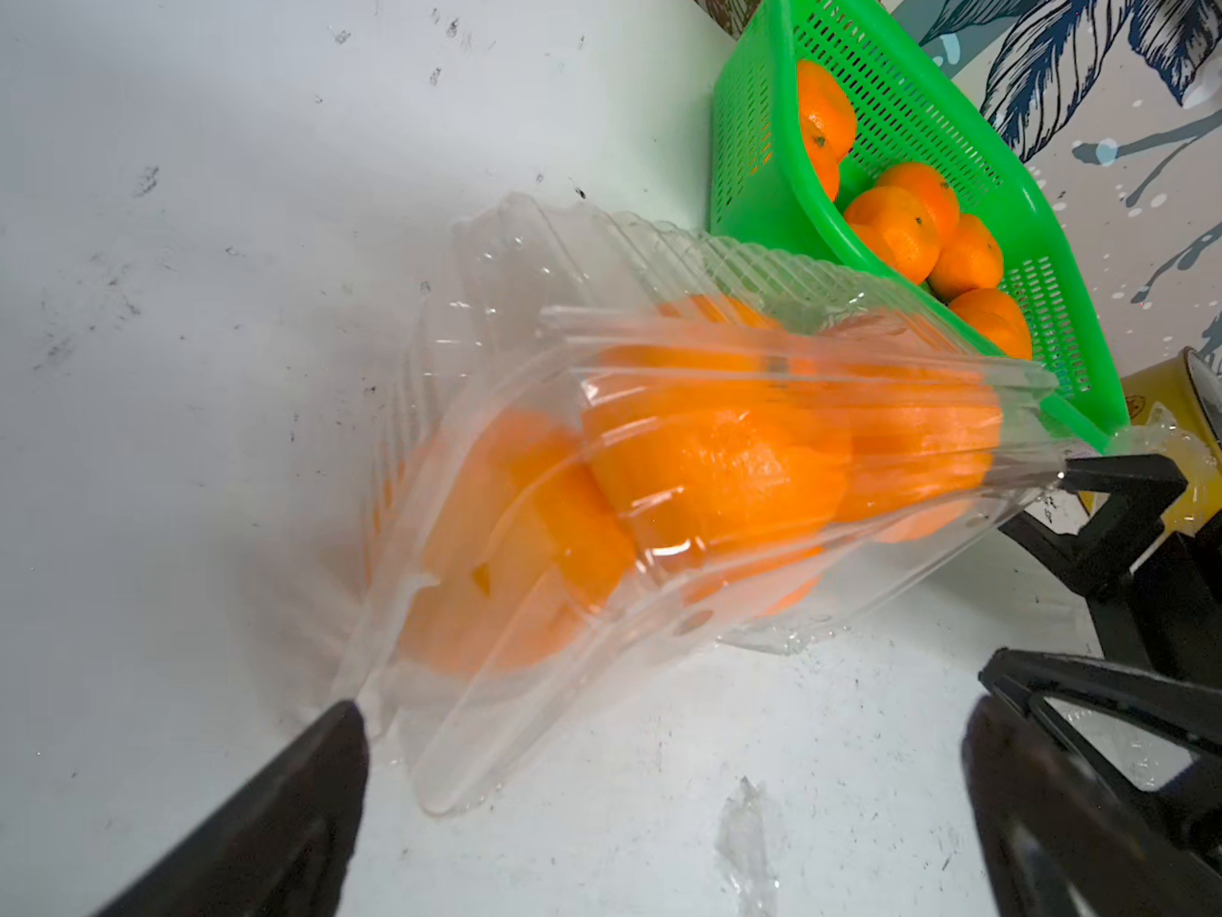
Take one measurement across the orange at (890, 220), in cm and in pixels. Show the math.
Actual size ≈ 6.9 cm
Opposite edges: (862, 194), (935, 263)
Apparent size = √((935 - 862)² + (263 - 194)²) = 100 px
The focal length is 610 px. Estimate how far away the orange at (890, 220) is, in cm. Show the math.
Depth = focal length × actual size / apparent size = 610 × 6.9 / 100 = 42.1 cm
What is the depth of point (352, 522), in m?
0.20
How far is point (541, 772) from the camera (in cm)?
20.4
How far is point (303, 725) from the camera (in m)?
0.17
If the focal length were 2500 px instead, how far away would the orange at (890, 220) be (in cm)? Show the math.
Depth = focal length × actual size / apparent size = 2500 × 6.9 / 100 = 172.5 cm
